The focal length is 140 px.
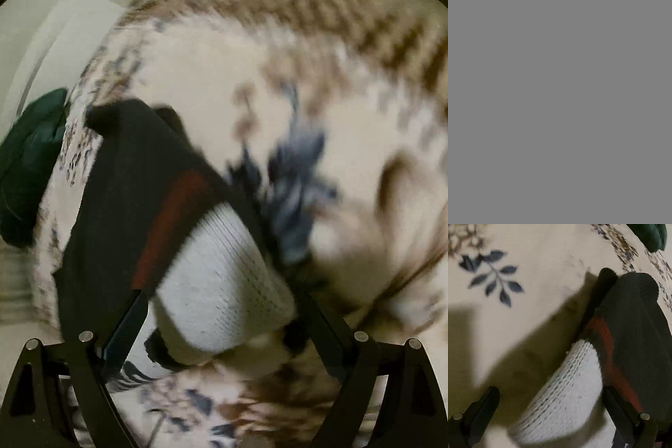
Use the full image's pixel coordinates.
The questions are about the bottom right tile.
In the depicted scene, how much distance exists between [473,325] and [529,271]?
0.249 feet

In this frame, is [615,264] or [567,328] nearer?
[567,328]

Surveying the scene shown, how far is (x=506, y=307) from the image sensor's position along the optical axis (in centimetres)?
10.8

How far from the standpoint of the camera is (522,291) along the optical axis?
0.389ft

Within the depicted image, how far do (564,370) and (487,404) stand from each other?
5.7 cm

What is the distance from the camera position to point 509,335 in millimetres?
105

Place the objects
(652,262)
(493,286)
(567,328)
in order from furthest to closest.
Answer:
(652,262) > (567,328) > (493,286)

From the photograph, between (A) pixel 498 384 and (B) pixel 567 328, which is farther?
(B) pixel 567 328

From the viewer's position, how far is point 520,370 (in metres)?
0.106

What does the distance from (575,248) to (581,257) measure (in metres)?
0.019

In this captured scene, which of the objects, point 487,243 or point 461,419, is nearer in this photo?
point 461,419

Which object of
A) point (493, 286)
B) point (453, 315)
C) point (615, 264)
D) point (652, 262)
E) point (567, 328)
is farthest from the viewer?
point (652, 262)

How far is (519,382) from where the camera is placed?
0.103m

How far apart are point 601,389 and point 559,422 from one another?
4.7cm

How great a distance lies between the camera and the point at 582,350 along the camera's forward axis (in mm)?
99

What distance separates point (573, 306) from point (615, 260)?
0.180 m

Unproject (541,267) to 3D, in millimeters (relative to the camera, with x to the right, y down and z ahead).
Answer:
(-19, -74, 136)

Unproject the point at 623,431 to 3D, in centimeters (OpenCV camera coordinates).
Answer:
(4.4, 6.1, 6.9)

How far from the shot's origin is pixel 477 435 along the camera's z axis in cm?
5.6

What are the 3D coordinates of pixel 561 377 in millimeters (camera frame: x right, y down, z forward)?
(1, 27, 86)

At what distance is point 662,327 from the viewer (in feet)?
0.798

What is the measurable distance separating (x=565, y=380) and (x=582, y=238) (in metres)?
0.232

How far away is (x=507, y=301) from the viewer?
0.364ft
